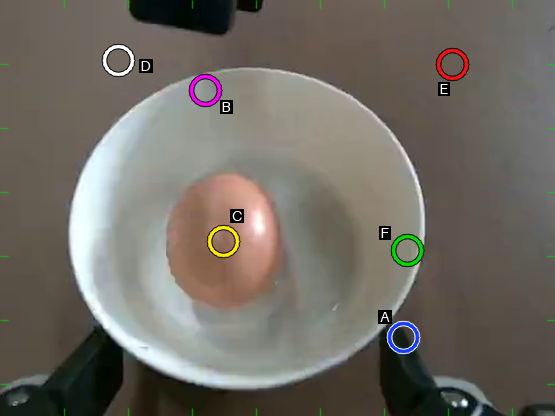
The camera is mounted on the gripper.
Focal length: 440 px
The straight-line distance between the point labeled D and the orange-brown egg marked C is 142 millimeters.
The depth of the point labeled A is 132 millimeters.
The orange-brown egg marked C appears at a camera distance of 150 millimeters.
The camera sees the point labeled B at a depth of 172 millimeters.
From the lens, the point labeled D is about 236 millimeters away.
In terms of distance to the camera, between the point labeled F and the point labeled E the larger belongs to the point labeled E.
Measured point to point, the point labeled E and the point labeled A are 169 millimeters apart.
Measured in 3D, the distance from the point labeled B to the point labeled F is 97 millimeters.
